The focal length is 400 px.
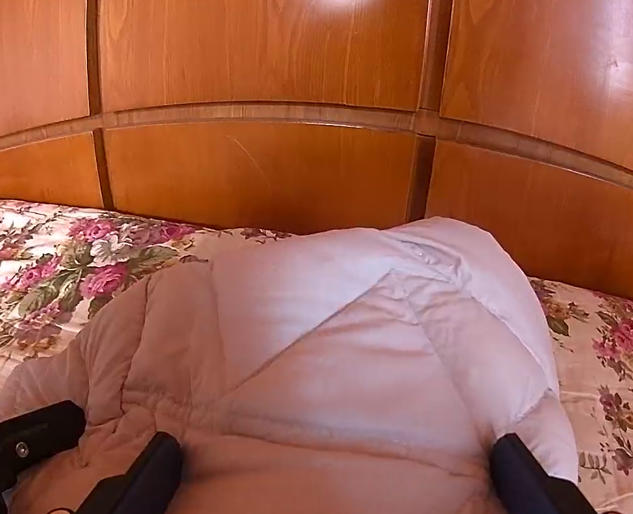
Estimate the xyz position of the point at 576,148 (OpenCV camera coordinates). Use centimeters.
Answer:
(25.9, -12.4, 33.5)

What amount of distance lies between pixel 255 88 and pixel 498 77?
238 millimetres

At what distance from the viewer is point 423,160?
384 mm

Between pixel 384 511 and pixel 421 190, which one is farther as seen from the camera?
pixel 421 190

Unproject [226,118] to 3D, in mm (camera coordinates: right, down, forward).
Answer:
(-96, -152, 407)

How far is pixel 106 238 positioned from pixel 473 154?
1.276 feet

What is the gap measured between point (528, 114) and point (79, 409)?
41.5 centimetres

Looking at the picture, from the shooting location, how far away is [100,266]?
35.6cm

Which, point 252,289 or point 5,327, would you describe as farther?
point 5,327

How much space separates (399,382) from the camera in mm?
112

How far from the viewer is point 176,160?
43.8 centimetres

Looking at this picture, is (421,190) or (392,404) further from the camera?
(421,190)

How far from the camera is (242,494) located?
0.09m

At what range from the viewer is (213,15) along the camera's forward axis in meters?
0.35

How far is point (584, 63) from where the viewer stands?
296 mm

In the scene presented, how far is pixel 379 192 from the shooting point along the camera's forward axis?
1.341ft

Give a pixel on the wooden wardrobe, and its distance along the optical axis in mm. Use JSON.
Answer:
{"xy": [269, 61], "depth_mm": 370}

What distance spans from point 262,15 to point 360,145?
0.561 ft

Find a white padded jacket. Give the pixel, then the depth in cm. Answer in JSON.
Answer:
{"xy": [334, 417], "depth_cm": 10.4}
